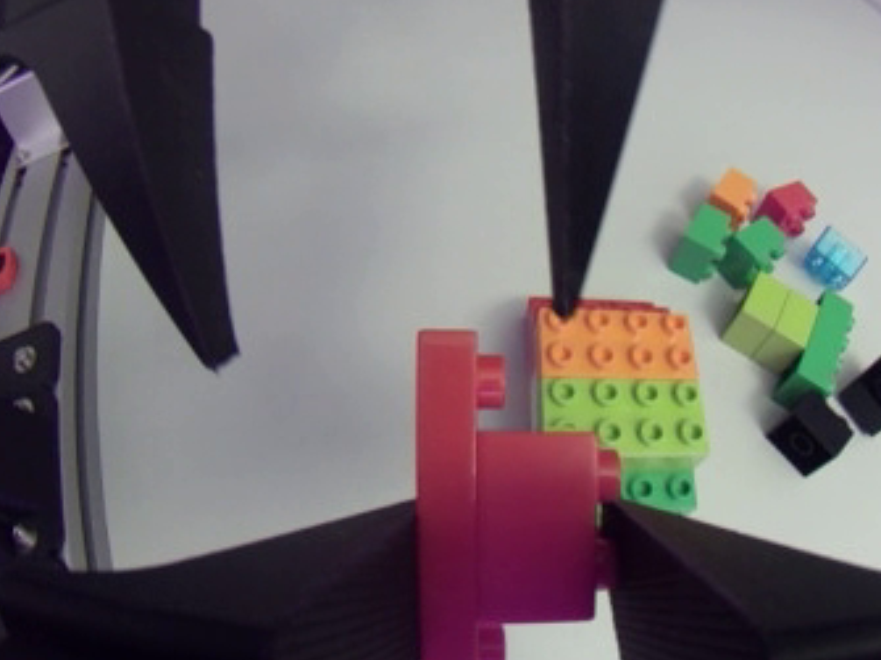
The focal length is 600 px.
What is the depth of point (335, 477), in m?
0.25
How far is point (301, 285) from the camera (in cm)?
30.0
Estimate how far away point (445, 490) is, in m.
0.09
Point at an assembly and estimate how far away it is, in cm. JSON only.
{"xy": [621, 398], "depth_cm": 22.2}
